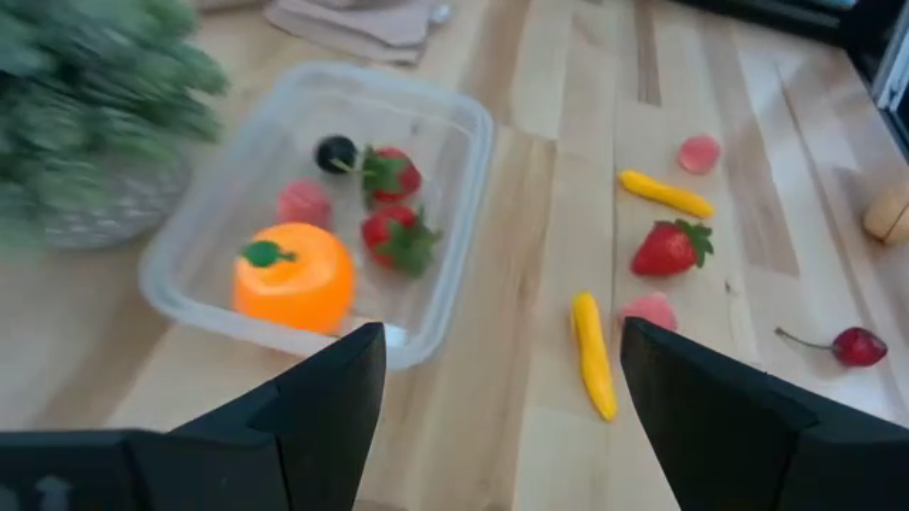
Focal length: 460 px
<question>In the image, to move the strawberry at 676,247 to the tupperware, is the direction down or up?</question>
<answer>up</answer>
<question>Starting at the small yellow pepper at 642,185 in the picture, would you move down or up to reach the orange round toy fruit at 294,263?</question>
<answer>down</answer>
<question>Is the orange round toy fruit at 294,263 less broad than 20 millimetres?</question>
<answer>no</answer>
<question>With the strawberry at 676,247 as the goal, is the required motion of the tupperware to the left or to the right in the image?</question>
<answer>right</answer>
<question>From the camera's view, compared with the strawberry at 676,247, is the orange round toy fruit at 294,263 right or left?</question>
<answer>left</answer>
<question>Keeping the small yellow pepper where it is, which way must the tupperware be moved to reach it, right or left?</question>
<answer>right</answer>
